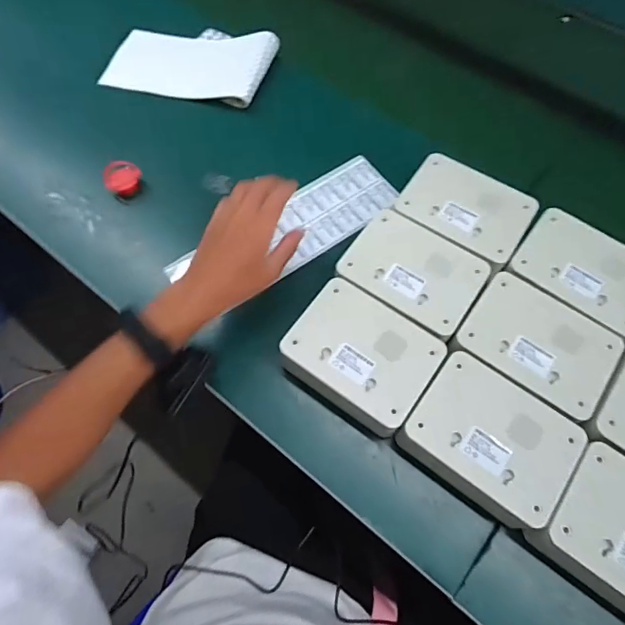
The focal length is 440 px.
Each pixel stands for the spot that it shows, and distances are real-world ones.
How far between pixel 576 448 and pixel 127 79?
73.3 cm

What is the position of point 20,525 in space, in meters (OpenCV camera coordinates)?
(-0.191, 0.140, 0.289)

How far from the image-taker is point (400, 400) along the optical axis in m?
0.415

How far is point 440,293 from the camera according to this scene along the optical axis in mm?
456

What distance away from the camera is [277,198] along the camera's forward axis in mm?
438

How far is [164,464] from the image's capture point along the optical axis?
1130 millimetres

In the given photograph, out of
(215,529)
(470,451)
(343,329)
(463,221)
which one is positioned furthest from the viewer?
(215,529)

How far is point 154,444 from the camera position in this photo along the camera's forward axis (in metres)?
1.125

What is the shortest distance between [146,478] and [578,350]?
3.371ft

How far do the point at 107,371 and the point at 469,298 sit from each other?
13.93 inches

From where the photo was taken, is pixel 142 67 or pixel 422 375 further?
pixel 142 67

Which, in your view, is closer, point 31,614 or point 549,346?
point 31,614

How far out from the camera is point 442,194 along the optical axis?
50.7 cm

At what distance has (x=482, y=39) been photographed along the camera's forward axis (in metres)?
0.804

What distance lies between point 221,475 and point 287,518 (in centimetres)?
11.5

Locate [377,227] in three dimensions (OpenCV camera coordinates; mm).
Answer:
(73, -94, 491)

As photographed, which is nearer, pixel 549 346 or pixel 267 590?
pixel 549 346

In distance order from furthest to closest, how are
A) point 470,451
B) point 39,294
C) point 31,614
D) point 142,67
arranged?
1. point 39,294
2. point 142,67
3. point 470,451
4. point 31,614

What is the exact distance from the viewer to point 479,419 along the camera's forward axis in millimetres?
409

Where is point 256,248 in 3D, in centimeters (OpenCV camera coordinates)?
(-5.4, -6.2, 42.7)

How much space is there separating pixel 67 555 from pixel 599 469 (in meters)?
0.431

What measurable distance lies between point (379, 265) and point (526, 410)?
0.199 meters

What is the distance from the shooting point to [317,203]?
0.565 m
